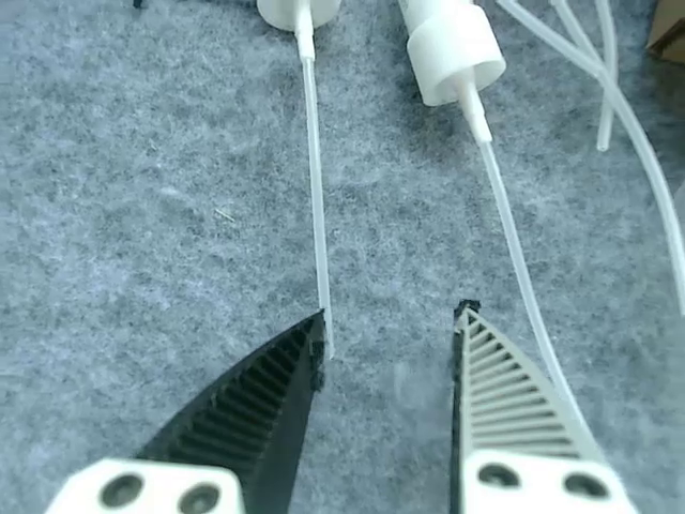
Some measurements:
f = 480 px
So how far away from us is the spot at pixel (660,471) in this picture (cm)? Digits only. 12.9
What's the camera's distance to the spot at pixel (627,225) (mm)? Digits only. 136
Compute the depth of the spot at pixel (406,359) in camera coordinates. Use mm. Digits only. 134
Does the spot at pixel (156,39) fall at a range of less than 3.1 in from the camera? No.
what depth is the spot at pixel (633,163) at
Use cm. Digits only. 13.8
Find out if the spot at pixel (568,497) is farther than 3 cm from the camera Yes.
